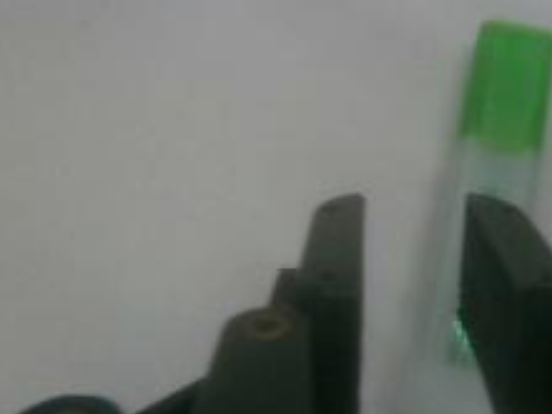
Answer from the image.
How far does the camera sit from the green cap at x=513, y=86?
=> About 14.4 centimetres
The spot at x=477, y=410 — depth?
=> About 13.2 centimetres
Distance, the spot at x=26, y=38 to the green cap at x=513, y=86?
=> About 15.6 centimetres
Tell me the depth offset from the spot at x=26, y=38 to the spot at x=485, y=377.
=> About -11.1 centimetres
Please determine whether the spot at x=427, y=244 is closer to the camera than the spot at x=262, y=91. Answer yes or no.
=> Yes
